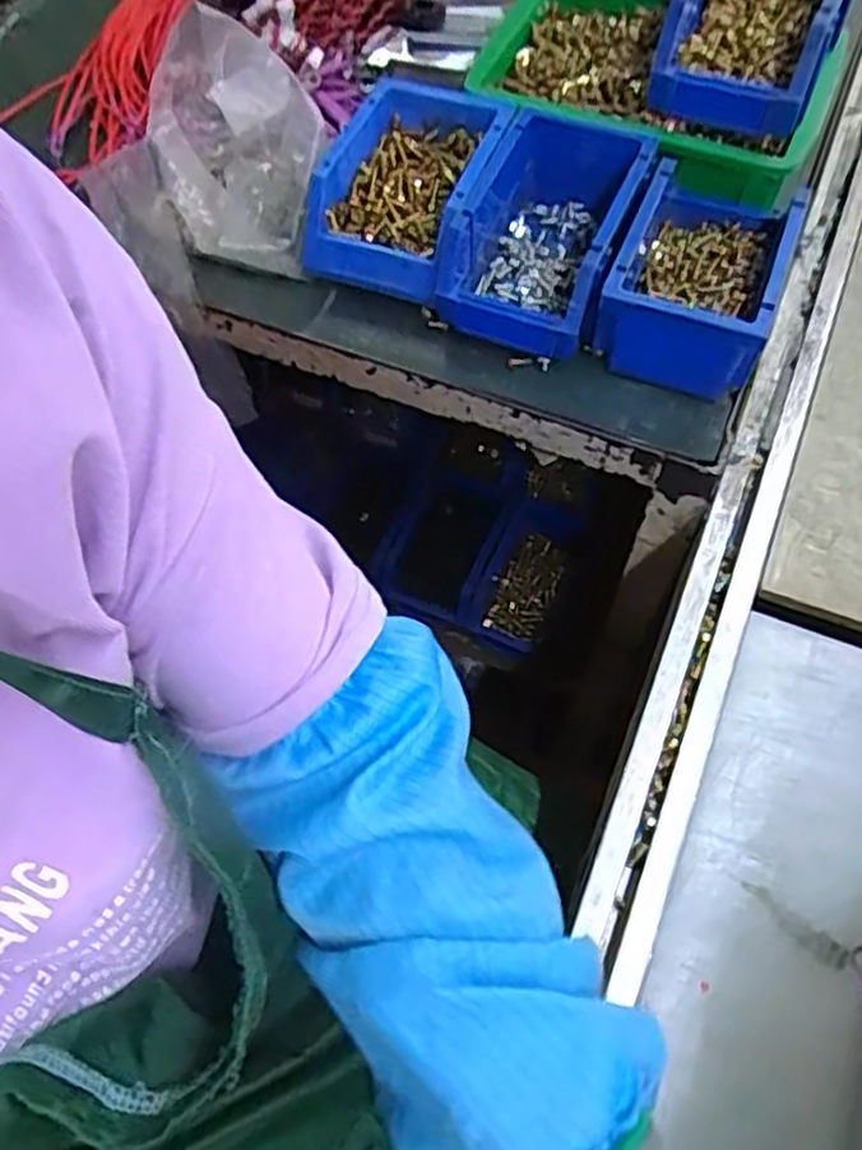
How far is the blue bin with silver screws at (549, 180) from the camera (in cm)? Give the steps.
Endpoints: (582, 123), (488, 342)
Real span ≈ 16.7 cm
Apparent span = sqrt((582 - 488)^2 + (342 - 123)^2) = 238 px
Focal length ≈ 820 px
Depth = focal length * real span / apparent span = 820 * 16.7 / 238 = 57.5 cm
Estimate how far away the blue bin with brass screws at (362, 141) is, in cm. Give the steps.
Endpoints: (438, 87), (349, 285)
Real span ≈ 15.9 cm
Apparent span = sqrt((438 - 349)^2 + (285 - 87)^2) = 217 px
Depth = focal length * real span / apparent span = 820 * 15.9 / 217 = 60.1 cm
